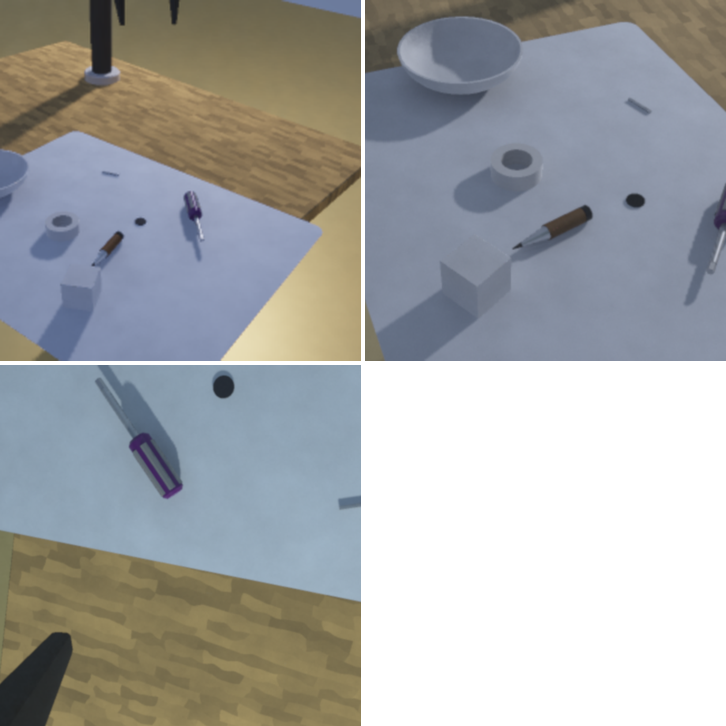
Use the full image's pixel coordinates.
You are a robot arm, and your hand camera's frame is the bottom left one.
Along the tool's pointing axis, how far past the tip is the coin? A rough figure will do. Answer in a sentence. Answer: The forward offset of the coin from the gripper's fingertips along the gripper's axis is 30 cm.
Tell me how much farther the gripper must advance to line up with the driver bit at x=359, y=505. A rough figure will do. Answer in a sentence. Answer: Moving straight along its axis, the tool tip reaches the level of the driver bit at x=359, y=505 after 26 cm.
Sideways move to line up with the driver bit at x=359, y=505, please. A rough figure will do. Answer in a sentence. Answer: The lateral shift required before the jaws line up with the driver bit at x=359, y=505 is 12 cm right.
Still short of the screwdriver at x=146, y=451 after the jaws advance 50 cm straight ahead? Answer: No.
Compared with the jaws, is the screwdriver at x=146, y=451 on the left or the right? Answer in a sentence. Answer: To grasp the screwdriver at x=146, y=451, the jaws have to slide left.
